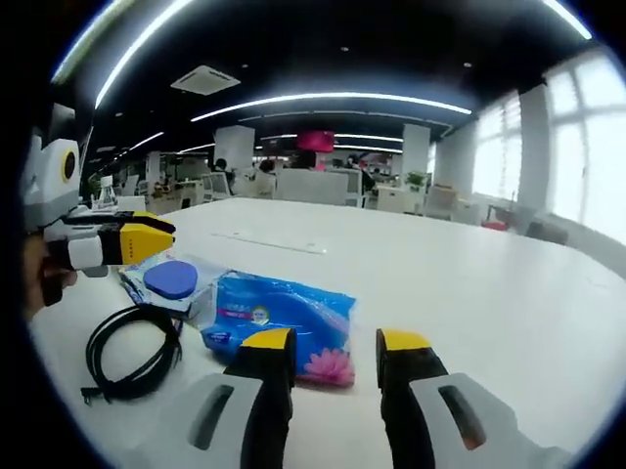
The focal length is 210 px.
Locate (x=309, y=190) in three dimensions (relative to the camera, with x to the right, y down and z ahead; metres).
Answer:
(-0.155, -0.354, 1.477)

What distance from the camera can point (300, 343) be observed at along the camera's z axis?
0.482 ft

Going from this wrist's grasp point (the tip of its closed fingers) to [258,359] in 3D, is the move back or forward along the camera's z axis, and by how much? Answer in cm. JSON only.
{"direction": "back", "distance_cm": 5.4}

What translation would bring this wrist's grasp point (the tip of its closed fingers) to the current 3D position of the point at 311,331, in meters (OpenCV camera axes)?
(-0.026, 0.019, 0.023)

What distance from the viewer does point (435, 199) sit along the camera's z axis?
260.7 cm

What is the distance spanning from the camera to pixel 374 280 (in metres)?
0.317

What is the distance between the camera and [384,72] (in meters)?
2.379

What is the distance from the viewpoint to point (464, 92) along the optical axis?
2285 mm

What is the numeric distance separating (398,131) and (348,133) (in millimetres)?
1254

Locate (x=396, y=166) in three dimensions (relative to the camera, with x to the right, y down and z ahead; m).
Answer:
(1.591, -1.736, 4.596)

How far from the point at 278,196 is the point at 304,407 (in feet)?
4.960

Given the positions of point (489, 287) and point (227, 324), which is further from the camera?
point (489, 287)

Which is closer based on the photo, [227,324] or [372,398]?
[372,398]

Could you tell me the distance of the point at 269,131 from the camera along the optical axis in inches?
173.02

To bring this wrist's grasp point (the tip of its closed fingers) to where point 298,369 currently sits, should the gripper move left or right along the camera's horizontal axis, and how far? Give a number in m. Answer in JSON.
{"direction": "left", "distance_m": 0.037}

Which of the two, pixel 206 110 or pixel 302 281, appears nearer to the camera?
pixel 302 281

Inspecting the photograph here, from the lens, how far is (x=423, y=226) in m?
0.730

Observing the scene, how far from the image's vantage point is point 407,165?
4347 millimetres

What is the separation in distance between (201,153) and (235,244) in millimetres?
5194

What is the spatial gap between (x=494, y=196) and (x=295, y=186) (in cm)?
268.5

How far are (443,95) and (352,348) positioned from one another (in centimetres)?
407.1

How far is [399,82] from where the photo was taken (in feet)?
8.415

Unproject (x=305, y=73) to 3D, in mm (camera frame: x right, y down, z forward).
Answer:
(-412, -2698, 2560)

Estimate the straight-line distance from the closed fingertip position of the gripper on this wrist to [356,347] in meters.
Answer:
0.077

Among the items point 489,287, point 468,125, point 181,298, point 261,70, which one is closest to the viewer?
point 181,298

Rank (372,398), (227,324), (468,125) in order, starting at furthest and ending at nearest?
(468,125)
(227,324)
(372,398)

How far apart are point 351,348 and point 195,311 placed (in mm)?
174
